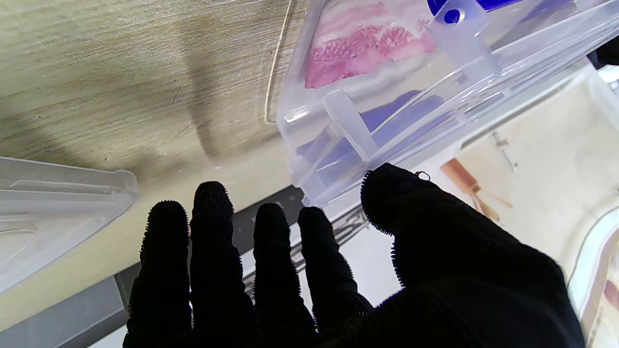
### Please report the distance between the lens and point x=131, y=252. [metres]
0.324 m.

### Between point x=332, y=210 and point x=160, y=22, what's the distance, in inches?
I'd say 17.3 in.

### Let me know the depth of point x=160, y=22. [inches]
Roughly 3.2 in.

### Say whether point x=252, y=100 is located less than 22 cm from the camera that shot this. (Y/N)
Y

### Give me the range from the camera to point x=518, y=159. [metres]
0.646 m.

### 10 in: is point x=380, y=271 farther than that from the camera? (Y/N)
Y

